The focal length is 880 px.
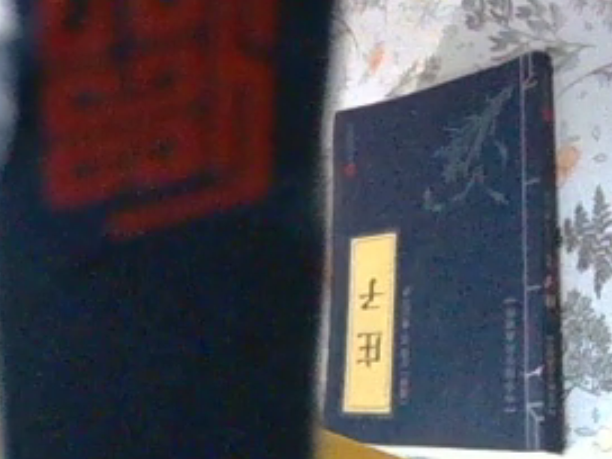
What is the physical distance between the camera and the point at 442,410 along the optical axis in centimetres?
43.1

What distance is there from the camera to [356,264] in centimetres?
49.3

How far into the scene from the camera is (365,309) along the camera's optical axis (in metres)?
0.481

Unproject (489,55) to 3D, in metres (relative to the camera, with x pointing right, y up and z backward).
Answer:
(0.097, 0.094, -0.485)

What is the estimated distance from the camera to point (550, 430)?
391 millimetres

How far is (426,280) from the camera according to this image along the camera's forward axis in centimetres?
45.6

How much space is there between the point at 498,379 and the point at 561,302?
4.3cm

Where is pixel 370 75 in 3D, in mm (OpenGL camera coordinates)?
(42, 102, -589)

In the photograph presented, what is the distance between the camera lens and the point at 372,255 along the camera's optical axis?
0.487m

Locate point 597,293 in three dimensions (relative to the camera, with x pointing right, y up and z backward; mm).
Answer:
(117, -25, -392)

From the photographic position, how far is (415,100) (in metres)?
0.494

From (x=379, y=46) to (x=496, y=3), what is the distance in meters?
0.112

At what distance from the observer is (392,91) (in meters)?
0.560

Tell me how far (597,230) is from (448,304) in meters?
0.079

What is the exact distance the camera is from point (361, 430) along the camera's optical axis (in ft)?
1.522
